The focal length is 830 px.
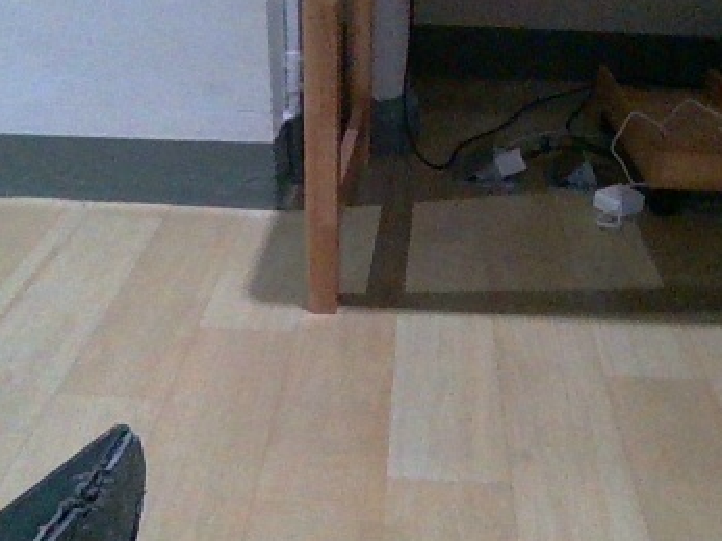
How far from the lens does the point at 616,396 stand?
3.050 feet

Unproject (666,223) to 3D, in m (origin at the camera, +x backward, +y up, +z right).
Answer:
(-1.313, 0.075, 0.491)

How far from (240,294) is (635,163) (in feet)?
2.406

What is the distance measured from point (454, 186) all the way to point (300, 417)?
25.19 inches

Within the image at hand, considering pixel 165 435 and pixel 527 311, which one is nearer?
pixel 165 435

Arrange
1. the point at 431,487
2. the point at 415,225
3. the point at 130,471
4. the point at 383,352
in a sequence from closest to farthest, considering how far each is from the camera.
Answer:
the point at 130,471 < the point at 431,487 < the point at 383,352 < the point at 415,225

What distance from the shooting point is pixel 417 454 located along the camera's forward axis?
33.24 inches

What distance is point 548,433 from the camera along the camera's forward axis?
873 mm

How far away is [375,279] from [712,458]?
1.618 ft

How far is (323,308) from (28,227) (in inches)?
19.87

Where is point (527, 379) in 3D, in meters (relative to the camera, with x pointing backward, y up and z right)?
(-0.955, -0.127, 0.194)

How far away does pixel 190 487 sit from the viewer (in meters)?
0.805

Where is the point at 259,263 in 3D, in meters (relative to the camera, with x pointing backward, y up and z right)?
(-1.181, 0.010, -0.142)

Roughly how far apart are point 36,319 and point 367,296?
0.420 m

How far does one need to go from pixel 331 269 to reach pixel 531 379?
0.919 feet

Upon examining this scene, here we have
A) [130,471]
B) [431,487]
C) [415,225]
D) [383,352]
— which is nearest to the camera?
[130,471]

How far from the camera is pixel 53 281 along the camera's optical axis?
1132mm

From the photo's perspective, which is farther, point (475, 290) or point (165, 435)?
point (475, 290)

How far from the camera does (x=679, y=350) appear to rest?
100.9 cm

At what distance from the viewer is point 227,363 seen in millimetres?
978

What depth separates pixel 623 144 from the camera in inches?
59.93

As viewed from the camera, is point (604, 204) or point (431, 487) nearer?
point (431, 487)

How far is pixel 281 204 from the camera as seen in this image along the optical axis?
1.338 metres
